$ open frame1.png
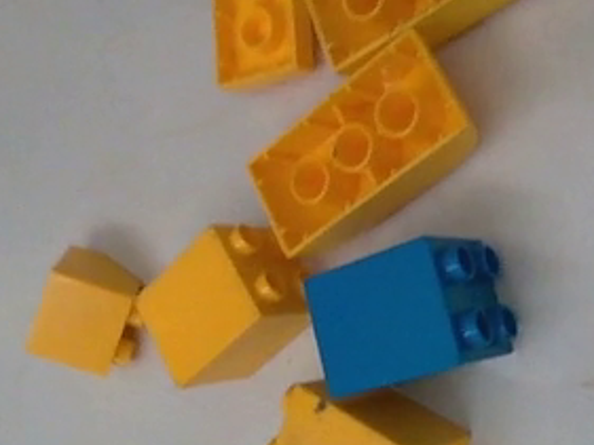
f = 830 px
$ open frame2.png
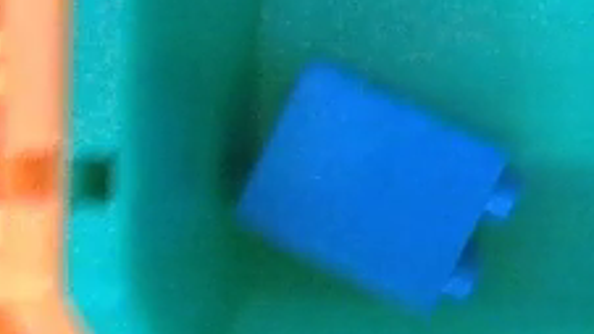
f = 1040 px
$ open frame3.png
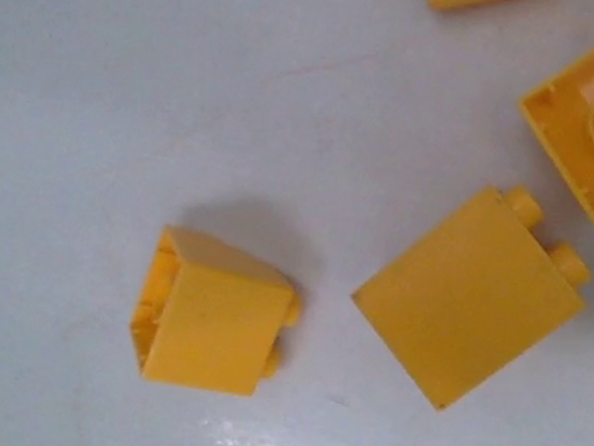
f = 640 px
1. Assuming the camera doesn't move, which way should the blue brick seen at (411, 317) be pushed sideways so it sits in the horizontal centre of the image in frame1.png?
Left.
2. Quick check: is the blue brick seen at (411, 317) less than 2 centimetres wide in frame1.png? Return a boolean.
False
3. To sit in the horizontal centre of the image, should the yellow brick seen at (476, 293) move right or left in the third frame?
Left.
